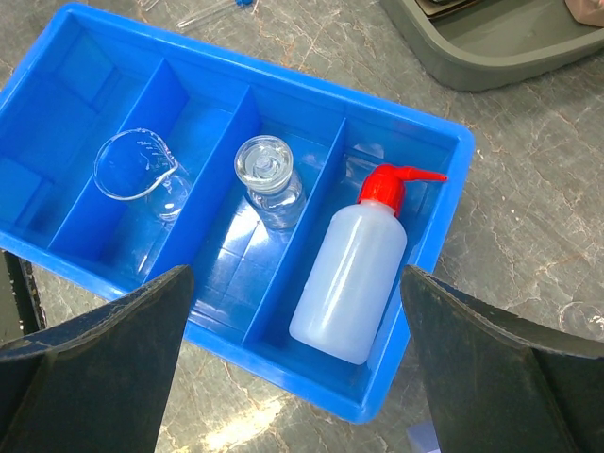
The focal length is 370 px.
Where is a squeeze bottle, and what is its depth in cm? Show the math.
Location: (344, 296)
Edge pixels: (322, 350), (403, 167)
Size in pixels = √((403 - 322)² + (350 - 167)²) = 200 px
Real size ≈ 14.3 cm
Distance from the camera = focal length × real size / size in pixels = 370 × 14.3 / 200 = 26.5 cm
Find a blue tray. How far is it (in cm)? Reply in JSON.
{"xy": [101, 75], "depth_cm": 35.2}
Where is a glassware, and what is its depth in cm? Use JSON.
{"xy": [137, 167], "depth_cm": 32.1}
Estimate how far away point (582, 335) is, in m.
0.282
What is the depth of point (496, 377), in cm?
7.9
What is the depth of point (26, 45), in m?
0.406
